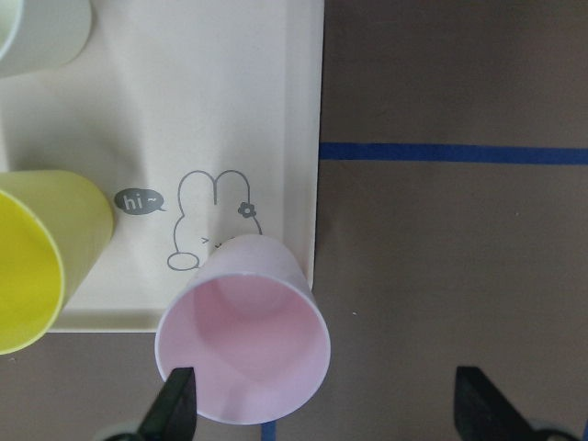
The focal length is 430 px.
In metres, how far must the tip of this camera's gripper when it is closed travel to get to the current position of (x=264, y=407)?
0.062

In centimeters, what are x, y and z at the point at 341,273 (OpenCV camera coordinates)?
(2.9, 3.2, 27.2)

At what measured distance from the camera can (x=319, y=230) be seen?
26.2 cm

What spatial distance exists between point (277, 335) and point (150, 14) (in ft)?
0.617

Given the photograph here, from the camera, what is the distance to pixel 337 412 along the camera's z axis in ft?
0.994

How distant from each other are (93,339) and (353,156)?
8.00 inches

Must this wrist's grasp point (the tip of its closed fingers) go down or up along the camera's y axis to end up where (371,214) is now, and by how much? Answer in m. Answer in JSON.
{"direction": "up", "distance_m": 0.062}

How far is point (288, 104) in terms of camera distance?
9.35 inches

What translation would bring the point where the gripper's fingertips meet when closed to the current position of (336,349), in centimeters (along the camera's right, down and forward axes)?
(1.5, 2.8, 12.7)

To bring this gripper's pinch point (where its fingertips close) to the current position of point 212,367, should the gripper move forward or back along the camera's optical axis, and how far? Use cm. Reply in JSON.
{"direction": "forward", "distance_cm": 6.1}

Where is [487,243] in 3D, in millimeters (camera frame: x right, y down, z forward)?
(121, 13, 270)

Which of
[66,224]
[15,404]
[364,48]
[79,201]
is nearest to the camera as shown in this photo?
[66,224]

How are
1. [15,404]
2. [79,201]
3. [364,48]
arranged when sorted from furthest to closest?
[15,404], [364,48], [79,201]

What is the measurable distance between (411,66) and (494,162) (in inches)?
3.02

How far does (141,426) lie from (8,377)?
233 millimetres

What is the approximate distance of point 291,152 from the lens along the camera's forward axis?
245 millimetres

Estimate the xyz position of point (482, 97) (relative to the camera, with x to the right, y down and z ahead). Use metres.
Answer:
(0.107, -0.071, 0.244)

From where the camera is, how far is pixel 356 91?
24.0 centimetres

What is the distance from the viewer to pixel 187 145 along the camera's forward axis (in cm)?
24.2

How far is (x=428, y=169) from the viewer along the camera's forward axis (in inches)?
10.02

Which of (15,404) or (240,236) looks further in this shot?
(15,404)

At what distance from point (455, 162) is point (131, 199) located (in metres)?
0.192

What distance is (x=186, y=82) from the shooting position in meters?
0.232

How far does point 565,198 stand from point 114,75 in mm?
275

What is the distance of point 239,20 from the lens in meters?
0.225

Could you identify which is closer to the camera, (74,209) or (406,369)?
(74,209)
